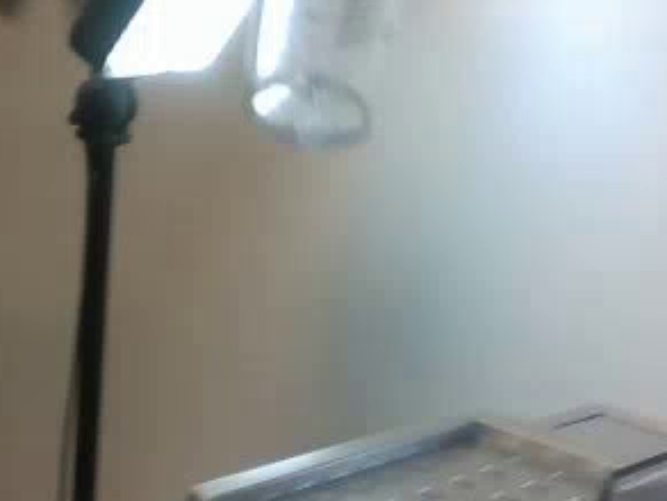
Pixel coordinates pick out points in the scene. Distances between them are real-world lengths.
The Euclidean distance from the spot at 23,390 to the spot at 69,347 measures 0.13 m.
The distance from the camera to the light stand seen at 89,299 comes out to 1.40 m.
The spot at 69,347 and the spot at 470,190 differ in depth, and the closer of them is the spot at 470,190.
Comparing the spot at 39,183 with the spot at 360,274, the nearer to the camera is the spot at 360,274.
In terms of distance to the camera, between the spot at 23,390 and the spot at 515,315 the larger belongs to the spot at 23,390.
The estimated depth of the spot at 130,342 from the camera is 1.72 m.
